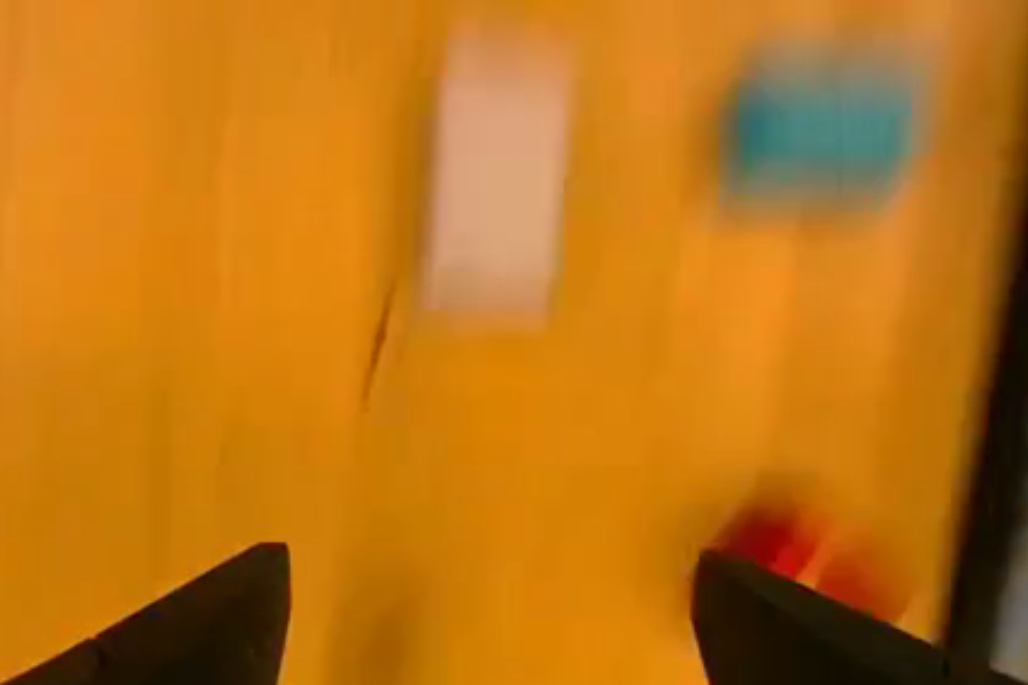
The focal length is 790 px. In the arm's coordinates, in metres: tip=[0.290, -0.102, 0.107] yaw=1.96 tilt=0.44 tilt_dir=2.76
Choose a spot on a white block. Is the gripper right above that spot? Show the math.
White block: pixel (494, 170)
Going straight down, the gripper lands at: (327, 496)
Offset right in the picture ~ 0.043 m
Offset up in the picture ~ 0.088 m
Picture right, in the arm's axes = (cos(yaw), sin(yaw)) = (cos(1.96), sin(1.96)) = (-0.379, 0.925)
Picture up, in the arm's axes = (-sin(yaw), cos(yaw)) = (-0.925, -0.379)
Move = offset right * picture right + offset up * picture up = 0.043 * (-0.379, 0.925) + 0.088 * (-0.925, -0.379) = (-0.098, 0.006) m
Target = tip + move = (0.290, -0.102) + (-0.098, 0.006) = (0.192, -0.096) m
Distance to move = sqrt((-0.098)**2 + 0.006**2) = 0.098 m
Lined up (within 0.02 m)? 0.098 >= 0.02, so no
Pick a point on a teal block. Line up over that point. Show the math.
Teal block: pixel (818, 129)
Going straight down, the gripper lands at: (327, 496)
Offset right in the picture ~ 0.158 m
Offset up in the picture ~ 0.113 m
Picture right, in the arm's axes = (cos(yaw), sin(yaw)) = (cos(1.96), sin(1.96)) = (-0.379, 0.925)
Picture up, in the arm's axes = (-sin(yaw), cos(yaw)) = (-0.925, -0.379)
Move = offset right * picture right + offset up * picture up = 0.158 * (-0.379, 0.925) + 0.113 * (-0.925, -0.379) = (-0.164, 0.103) m
Target = tip + move = (0.290, -0.102) + (-0.164, 0.103) = (0.126, 0.001) m
Distance to move = sqrt((-0.164)**2 + 0.103**2) = 0.194 m
Lined up before the move (within 0.02 m)? 0.194 >= 0.02, so no
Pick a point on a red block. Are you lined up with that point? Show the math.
Red block: pixel (809, 557)
Going straight down, the gripper lands at: (327, 496)
Offset right in the picture ~ 0.147 m
Offset up in the picture ~ -0.022 m
Picture right, in the arm's axes = (cos(yaw), sin(yaw)) = (cos(1.96), sin(1.96)) = (-0.379, 0.925)
Picture up, in the arm's axes = (-sin(yaw), cos(yaw)) = (-0.925, -0.379)
Move = offset right * picture right + offset up * picture up = 0.147 * (-0.379, 0.925) + (-0.022) * (-0.925, -0.379) = (-0.035, 0.144) m
Target = tip + move = (0.290, -0.102) + (-0.035, 0.144) = (0.255, 0.042) m
Distance to move = sqrt((-0.035)**2 + 0.144**2) = 0.148 m
Lined up (within 0.02 m)? 0.148 >= 0.02, so no
